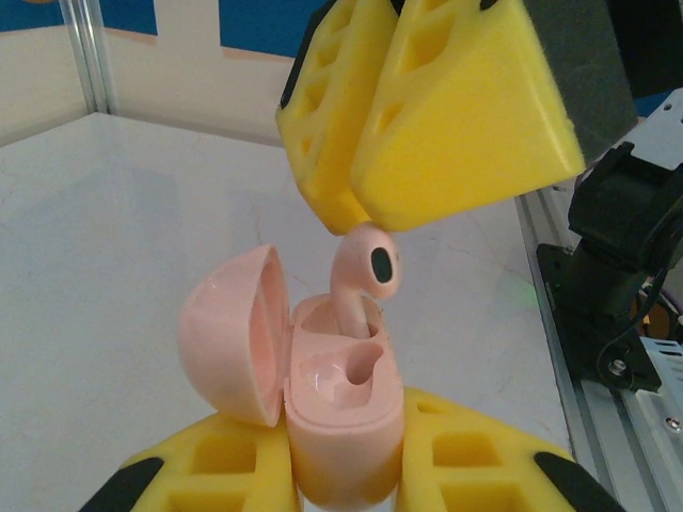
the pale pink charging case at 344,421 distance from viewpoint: 0.063 meters
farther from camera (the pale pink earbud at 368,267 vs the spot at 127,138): The spot at 127,138
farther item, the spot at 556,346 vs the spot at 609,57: The spot at 556,346
